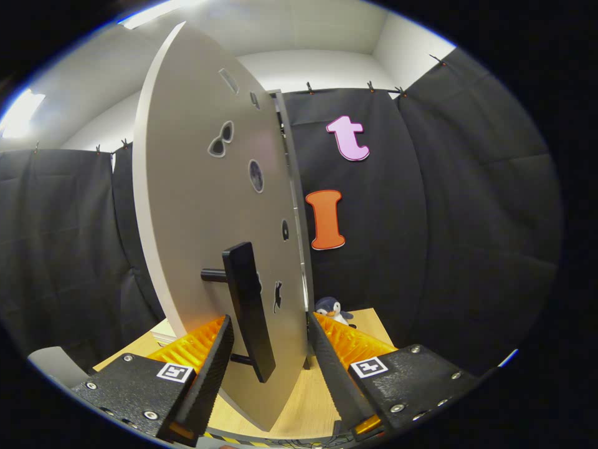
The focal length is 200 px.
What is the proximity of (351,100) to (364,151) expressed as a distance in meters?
0.333

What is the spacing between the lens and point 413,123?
788 mm

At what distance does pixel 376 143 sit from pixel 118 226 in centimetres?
152.7

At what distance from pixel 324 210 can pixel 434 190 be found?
55.4 cm

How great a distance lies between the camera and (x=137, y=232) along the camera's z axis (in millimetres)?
906

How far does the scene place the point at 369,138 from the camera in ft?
2.736

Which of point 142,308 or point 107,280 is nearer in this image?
point 107,280

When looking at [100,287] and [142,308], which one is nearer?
[100,287]

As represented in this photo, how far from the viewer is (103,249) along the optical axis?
30.35 inches

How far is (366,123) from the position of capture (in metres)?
0.828

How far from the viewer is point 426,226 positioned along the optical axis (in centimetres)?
83.2

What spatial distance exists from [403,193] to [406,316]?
70.3 cm

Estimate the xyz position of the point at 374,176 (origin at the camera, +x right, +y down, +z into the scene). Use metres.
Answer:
(0.339, -0.244, 0.846)

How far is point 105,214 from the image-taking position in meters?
0.832

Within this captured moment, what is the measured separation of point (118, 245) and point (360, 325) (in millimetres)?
1396

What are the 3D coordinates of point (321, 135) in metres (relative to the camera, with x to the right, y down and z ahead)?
(0.114, -0.459, 0.845)

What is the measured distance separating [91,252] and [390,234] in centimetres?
158.5

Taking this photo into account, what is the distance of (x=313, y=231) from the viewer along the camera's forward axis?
886mm

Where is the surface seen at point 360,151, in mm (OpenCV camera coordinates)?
(289, -375, 840)

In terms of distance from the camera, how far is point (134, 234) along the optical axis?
90.3cm
